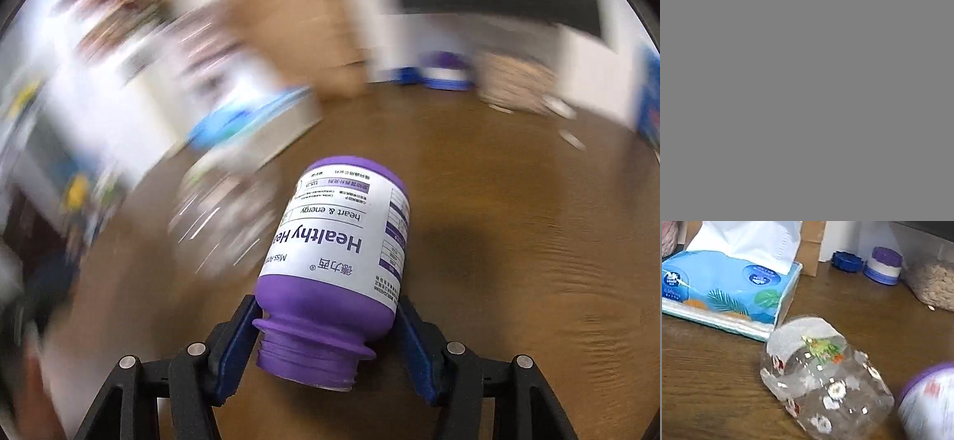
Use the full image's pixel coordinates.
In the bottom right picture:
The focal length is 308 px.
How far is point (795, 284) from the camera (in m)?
0.333
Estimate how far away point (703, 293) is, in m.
0.273
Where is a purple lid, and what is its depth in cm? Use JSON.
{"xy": [887, 255], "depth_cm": 47.6}
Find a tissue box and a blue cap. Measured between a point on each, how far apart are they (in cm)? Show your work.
Tissue box: at (726, 292), depth ~ 27.2 cm
Blue cap: at (847, 260), depth ~ 48.3 cm
Offset across the image ~ 18.2 cm
Depth offset = 48.3 - 27.2 = 21.1 cm
Straight-line distance = sqrt(offset across the image**2 + depth offset**2) = sqrt(18.2**2 + 21.1**2) = 27.9 cm
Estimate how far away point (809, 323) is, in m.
0.232
